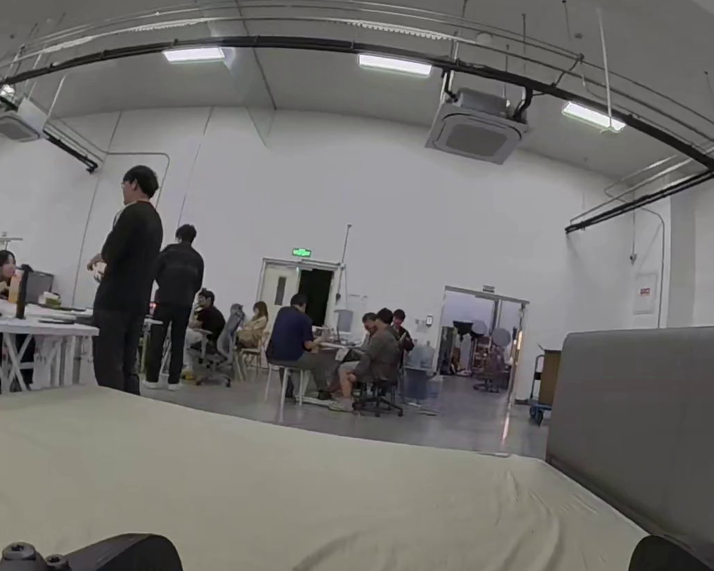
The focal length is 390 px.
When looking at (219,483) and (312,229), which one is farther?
(312,229)

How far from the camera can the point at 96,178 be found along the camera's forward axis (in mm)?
7671

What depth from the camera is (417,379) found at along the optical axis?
582.4 cm

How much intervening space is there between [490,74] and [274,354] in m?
3.700

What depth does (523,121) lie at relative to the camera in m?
3.777

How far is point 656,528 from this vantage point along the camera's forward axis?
0.588 metres

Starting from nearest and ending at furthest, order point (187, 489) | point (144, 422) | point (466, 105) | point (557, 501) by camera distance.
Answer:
point (187, 489) → point (557, 501) → point (144, 422) → point (466, 105)

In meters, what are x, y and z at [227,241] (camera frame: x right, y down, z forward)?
(-2.512, -0.908, 7.446)

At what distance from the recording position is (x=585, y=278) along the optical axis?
7245 mm

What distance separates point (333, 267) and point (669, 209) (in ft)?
22.552

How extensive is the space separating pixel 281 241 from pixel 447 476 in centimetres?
680.6

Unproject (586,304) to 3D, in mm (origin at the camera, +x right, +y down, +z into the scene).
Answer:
(4700, 269, 7166)

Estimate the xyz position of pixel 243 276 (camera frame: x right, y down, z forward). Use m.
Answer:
(-2.173, -0.215, 7.354)

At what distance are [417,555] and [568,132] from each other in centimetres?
787.3

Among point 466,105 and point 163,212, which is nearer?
point 466,105

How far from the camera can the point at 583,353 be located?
118.3 centimetres

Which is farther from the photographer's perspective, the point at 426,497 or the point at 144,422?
the point at 144,422

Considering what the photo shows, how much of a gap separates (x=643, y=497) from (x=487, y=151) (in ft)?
14.450

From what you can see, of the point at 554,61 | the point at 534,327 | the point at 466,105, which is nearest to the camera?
the point at 466,105

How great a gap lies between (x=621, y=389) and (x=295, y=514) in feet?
2.995

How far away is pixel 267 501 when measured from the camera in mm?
719

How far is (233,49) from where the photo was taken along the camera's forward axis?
17.784 ft

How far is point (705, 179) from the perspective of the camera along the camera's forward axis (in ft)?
12.350
